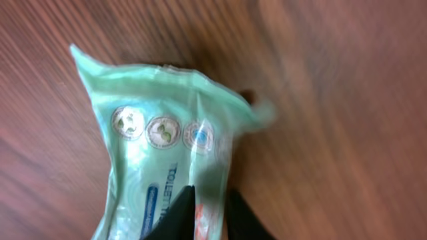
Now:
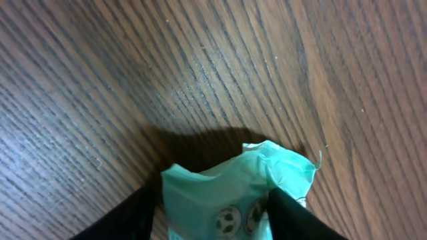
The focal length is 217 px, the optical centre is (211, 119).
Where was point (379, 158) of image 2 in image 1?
[362, 107]
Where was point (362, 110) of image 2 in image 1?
[332, 44]
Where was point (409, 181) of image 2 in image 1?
[415, 145]
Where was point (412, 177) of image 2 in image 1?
[419, 140]
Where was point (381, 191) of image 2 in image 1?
[369, 150]
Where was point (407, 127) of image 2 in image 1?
[404, 71]
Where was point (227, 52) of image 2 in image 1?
out of view
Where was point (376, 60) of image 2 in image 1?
out of view
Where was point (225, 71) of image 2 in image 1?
out of view
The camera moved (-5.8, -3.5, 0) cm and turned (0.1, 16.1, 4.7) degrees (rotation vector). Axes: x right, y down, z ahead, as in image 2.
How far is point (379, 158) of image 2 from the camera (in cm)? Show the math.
Match in image 1: (362, 107)
Lens distortion: small
Corrected for the turn = (362, 107) rotated by (-0.1, -16.1, -4.7) degrees = (283, 101)
Disparity in x = 283 - 379 = -96 px
Pixels from centre = 283 - 211 = 72 px
Depth = (focal length * move right - pixels from centre * move ahead) / disparity = (217 * (-5.8) - 72 * 0) / (-96) = (-1258.6 - 0) / (-96) = -1258.6 / (-96) = 13.1 cm
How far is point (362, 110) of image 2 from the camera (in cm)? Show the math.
Match in image 1: (332, 44)
Lens distortion: small
Corrected for the turn = (332, 44) rotated by (-0.1, -16.1, -4.7) degrees = (256, 46)
Disparity in x = 256 - 362 = -106 px
Pixels from centre = 256 - 211 = 45 px
Depth = (focal length * move right - pixels from centre * move ahead) / disparity = (217 * (-5.8) - 45 * 0) / (-106) = (-1258.6 - 0) / (-106) = -1258.6 / (-106) = 11.9 cm
